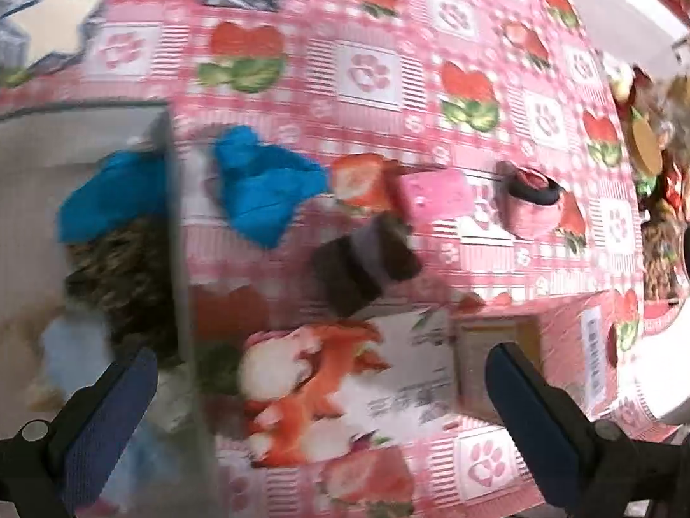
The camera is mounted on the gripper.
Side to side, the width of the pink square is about 0.044 metres.
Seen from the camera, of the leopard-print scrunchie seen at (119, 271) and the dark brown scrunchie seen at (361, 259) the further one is the dark brown scrunchie.
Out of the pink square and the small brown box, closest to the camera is the small brown box.
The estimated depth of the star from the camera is 0.277 metres.
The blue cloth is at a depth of 0.236 metres.
